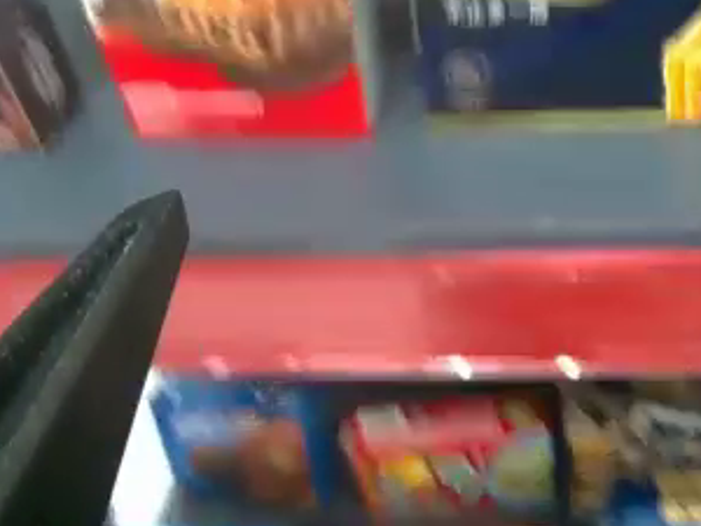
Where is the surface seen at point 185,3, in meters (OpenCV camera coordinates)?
(-0.055, -0.089, 0.269)

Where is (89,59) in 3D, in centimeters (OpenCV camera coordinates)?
(-11.9, -9.4, 36.8)

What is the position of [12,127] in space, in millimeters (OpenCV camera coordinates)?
(-134, -54, 322)

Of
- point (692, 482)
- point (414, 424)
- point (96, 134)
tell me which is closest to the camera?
point (96, 134)

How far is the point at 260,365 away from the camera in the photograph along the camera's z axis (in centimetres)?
27.5

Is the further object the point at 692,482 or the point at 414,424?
the point at 414,424

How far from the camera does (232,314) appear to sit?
0.881 feet

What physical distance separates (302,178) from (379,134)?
37 millimetres

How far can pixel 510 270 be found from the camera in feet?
0.799

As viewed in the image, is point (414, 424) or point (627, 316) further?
point (414, 424)

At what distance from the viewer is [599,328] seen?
24.6 centimetres

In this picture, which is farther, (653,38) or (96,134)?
(96,134)

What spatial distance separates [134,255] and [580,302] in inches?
6.77

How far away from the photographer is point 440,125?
298mm

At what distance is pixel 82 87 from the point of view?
0.353m

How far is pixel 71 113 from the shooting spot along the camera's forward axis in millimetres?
342

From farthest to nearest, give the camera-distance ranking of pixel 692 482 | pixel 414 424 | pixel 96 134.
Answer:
1. pixel 414 424
2. pixel 692 482
3. pixel 96 134

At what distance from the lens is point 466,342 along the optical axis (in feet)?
0.842

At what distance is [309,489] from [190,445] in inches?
4.09

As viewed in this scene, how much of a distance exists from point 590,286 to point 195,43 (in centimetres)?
16.1

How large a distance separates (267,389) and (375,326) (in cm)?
37.3

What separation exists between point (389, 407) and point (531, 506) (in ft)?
0.467

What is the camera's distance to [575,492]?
585mm
